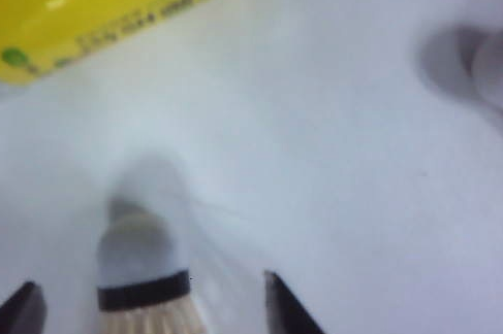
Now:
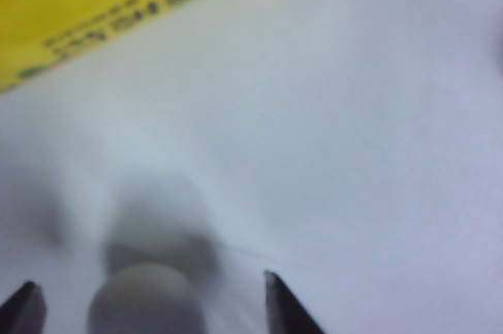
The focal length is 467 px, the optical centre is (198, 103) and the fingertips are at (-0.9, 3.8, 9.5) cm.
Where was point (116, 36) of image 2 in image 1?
[123, 38]
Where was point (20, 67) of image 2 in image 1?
[56, 57]
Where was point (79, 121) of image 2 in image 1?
[93, 103]
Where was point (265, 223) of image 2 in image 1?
[236, 187]
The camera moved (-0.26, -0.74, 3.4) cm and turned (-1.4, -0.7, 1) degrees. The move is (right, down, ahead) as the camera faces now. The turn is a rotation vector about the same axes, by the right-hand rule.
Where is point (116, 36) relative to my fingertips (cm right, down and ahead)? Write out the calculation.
Match in image 1: (123, 38)
Lens distortion: small, but the point shifts too little to triangulate reliably
Depth ≈ 9.3 cm
Right of the camera = (x - centre x) * depth / focal length = (116 - 198) * 9.3 / 467 = -1.6 cm
Down from the camera = (y - centre y) * depth / focal length = (36 - 103) * 9.3 / 467 = -1.3 cm
Offset = (right, down, depth) - fingertips = (-1.6, -1.3, 9.3) - (-0.9, 3.8, 9.5) = (-0.7, -5.1, -0.2) cm
Is that point where the fingertips would close? no
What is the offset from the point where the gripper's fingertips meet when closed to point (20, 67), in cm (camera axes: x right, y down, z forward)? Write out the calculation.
Match in image 1: (56, 57)
Lens distortion: small
Without the rotation = (56, 57) rotated by (1.4, 0.7, -1) degrees = (61, 48)
Shift in x = 61 - 20 = 41 px
Pixels from centre = 61 - 198 = -137 px
Depth = (focal length * move right - pixels from centre * move ahead) / shift = (467 * (-0.26) - (-137) * 3.4) / 41 = (-121.42 - (-465.8)) / 41 = 344.38 / 41 = 8.4 cm
Right of the camera = (x - centre x) * depth / focal length = (20 - 198) * 8.4 / 467 = -3.2 cm
Down from the camera = (y - centre y) * depth / focal length = (67 - 103) * 8.4 / 467 = -0.6 cm
Offset = (right, down, depth) - fingertips = (-3.2, -0.6, 8.4) - (-0.9, 3.8, 9.5) = (-2.3, -4.4, -1.1) cm
Is that point where the fingertips would close? no
